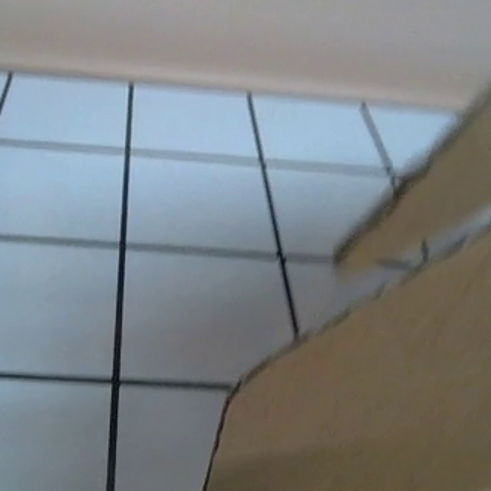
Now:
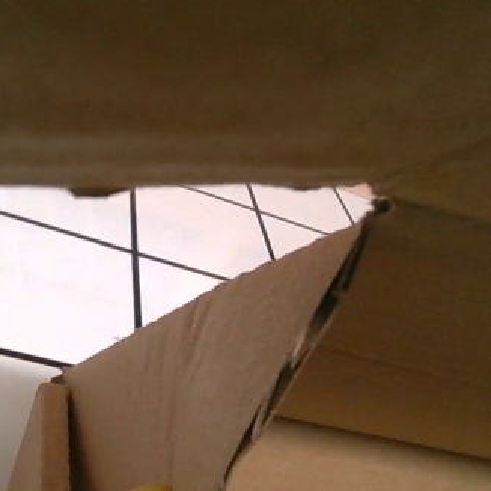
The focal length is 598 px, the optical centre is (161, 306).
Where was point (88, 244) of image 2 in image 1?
[238, 260]
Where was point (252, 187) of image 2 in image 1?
[383, 146]
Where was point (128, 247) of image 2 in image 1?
[275, 253]
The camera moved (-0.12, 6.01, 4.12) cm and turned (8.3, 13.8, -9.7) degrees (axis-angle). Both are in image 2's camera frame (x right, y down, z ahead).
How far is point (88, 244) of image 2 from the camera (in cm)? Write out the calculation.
In image 1: (238, 260)
Lens distortion: small
With the camera's turn undone = (238, 260) rotated by (-8.3, -13.8, 9.7) degrees = (93, 348)
Disparity in y = 348 - 244 = 104 px
Pixels from centre = 348 - 306 = 42 px
Depth = (focal length * move down - pixels from centre * move ahead) / disparity = (598 * 6.01 - 42 * 4.12) / 104 = (3593.98 - 173.04) / 104 = 3420.94 / 104 = 32.9 cm
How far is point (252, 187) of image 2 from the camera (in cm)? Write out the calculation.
In image 1: (383, 146)
Lens distortion: small
With the camera's turn undone = (383, 146) rotated by (-8.3, -13.8, 9.7) degrees = (242, 267)
Disparity in y = 267 - 187 = 80 px
Pixels from centre = 267 - 306 = -39 px
Depth = (focal length * move down - pixels from centre * move ahead) / disparity = (598 * 6.01 - (-39) * 4.12) / 80 = (3593.98 - (-160.68)) / 80 = 3754.66 / 80 = 46.9 cm
